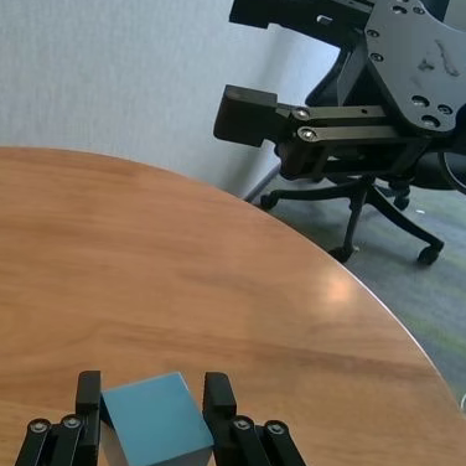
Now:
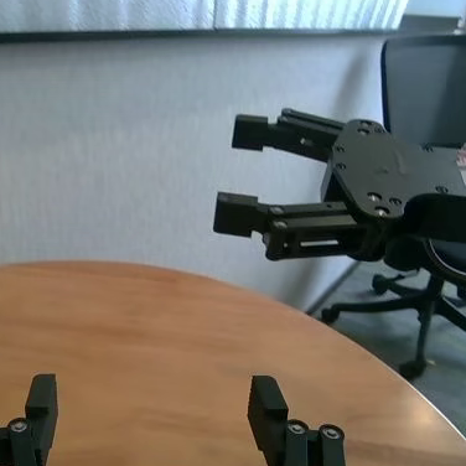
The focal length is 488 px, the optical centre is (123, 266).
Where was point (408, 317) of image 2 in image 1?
[340, 205]
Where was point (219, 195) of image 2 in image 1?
[228, 89]
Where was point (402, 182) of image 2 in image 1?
[450, 84]
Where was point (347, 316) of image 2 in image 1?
[284, 203]
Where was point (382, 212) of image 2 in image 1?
[430, 124]
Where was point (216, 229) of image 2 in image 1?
[216, 133]
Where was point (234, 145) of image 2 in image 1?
[232, 19]
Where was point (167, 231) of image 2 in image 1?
[117, 112]
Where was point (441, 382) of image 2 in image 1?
[364, 267]
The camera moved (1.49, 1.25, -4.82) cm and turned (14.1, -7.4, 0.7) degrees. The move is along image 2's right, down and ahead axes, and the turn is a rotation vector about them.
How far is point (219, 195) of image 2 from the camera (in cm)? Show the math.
Same point in image 1: (228, 89)
Lens distortion: small
Corrected for the turn = (228, 89) rotated by (-14.1, 7.4, -0.7) degrees = (287, 211)
Parallax in x = 287 - 219 = 68 px
Pixels from centre = 287 - 123 = 164 px
Depth = (focal length * move right - pixels from centre * move ahead) / parallax = (488 * 1.49 - 164 * (-4.82)) / 68 = (727.12 - (-790.48)) / 68 = 1517.6 / 68 = 22.3 cm
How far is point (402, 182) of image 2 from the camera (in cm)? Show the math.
Same point in image 1: (450, 84)
Lens distortion: too large to triangulate
Estimated depth ≈ 21.5 cm
